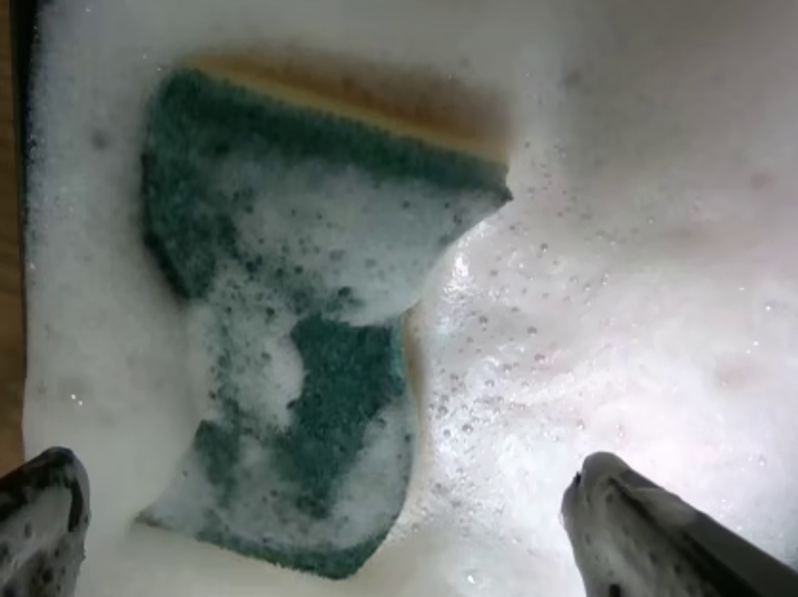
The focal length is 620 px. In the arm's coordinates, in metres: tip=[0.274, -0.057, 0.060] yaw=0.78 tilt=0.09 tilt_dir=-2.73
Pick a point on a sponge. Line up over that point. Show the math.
Sponge: pixel (306, 342)
Where the gripper would land: (346, 298)
Gap right in the picture ~ -0.009 m
Gap up in the picture ~ -0.012 m
Picture right, in the arm's axes = (cos(yaw), sin(yaw)) = (cos(0.78), sin(0.78)) = (0.711, 0.703)
Picture up, in the arm's axes = (-sin(yaw), cos(yaw)) = (-0.703, 0.711)
Move = gap right * picture right + gap up * picture up = -0.009 * (0.711, 0.703) + (-0.012) * (-0.703, 0.711) = (0.002, -0.015) m
Target = tip + move = (0.274, -0.057) + (0.002, -0.015) = (0.276, -0.072) m
Length of the move = sqrt(0.002**2 + (-0.015)**2) = 0.015 m
Lined up to begin with (within 0.02 m)? 0.015 < 0.02, so yes
